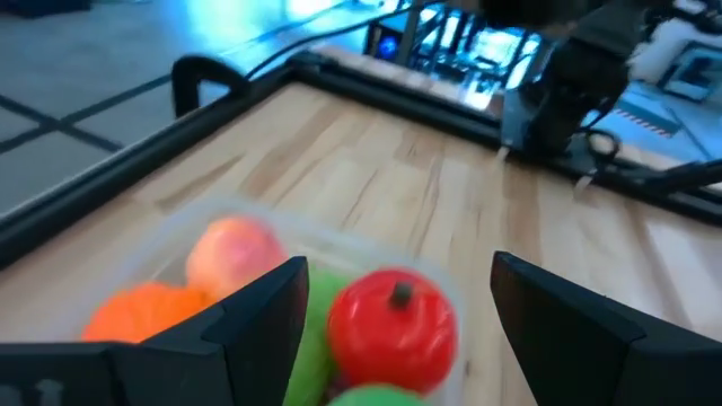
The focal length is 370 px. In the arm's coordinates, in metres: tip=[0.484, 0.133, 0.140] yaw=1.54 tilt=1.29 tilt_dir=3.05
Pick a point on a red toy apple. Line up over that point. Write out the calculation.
Red toy apple: at (393, 327)
Spot straight below the gripper: (361, 365)
Gap right in the image ≈ 0.010 m
Gap up in the image ≈ 0.010 m
Image right, in the arm's axes = (cos(yaw), sin(yaw)) = (cos(1.54), sin(1.54)) = (0.031, 1.000)
Image up, in the arm's axes = (-sin(yaw), cos(yaw)) = (-1.000, 0.031)
Move = gap right × image right + gap up × image up = 0.010 × (0.031, 1.000) + 0.010 × (-1.000, 0.031) = (-0.010, 0.010) m
New position = tip + move = (0.484, 0.133) + (-0.010, 0.010) = (0.474, 0.143) m
Distance to move = √((-0.010)² + 0.010²) = 0.014 m
Lined up before moving (within 0.02 m)? 0.014 < 0.02, so yes
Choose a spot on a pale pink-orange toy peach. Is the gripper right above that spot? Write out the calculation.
Pale pink-orange toy peach: at (231, 254)
Spot straight below the gripper: (361, 365)
Gap right in the image ≈ -0.066 m
Gap up in the image ≈ 0.053 m
Image right, in the arm's axes = (cos(yaw), sin(yaw)) = (cos(1.54), sin(1.54)) = (0.031, 1.000)
Image up, in the arm's axes = (-sin(yaw), cos(yaw)) = (-1.000, 0.031)
Move = gap right × image right + gap up × image up = -0.066 × (0.031, 1.000) + 0.053 × (-1.000, 0.031) = (-0.055, -0.064) m
New position = tip + move = (0.484, 0.133) + (-0.055, -0.064) = (0.429, 0.069) m
Distance to move = √((-0.055)² + (-0.064)²) = 0.084 m
Lined up (within 0.02 m)? 0.084 ≥ 0.02, so no
